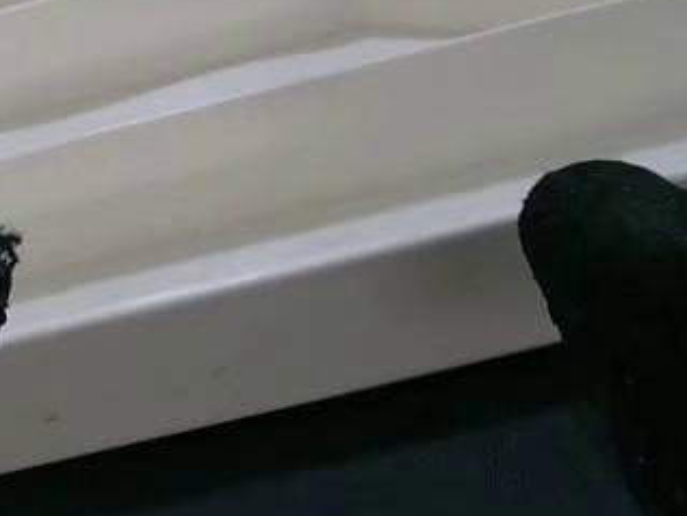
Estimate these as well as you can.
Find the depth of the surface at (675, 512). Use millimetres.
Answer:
Approximately 80 mm.
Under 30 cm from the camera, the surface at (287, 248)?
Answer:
Yes.
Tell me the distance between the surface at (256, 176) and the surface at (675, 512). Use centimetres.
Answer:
Approximately 7.8 cm.
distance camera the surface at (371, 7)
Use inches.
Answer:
Approximately 8.2 in.
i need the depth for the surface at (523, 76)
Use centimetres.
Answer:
Approximately 13.7 cm.
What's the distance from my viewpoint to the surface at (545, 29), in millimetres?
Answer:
Approximately 136 mm.
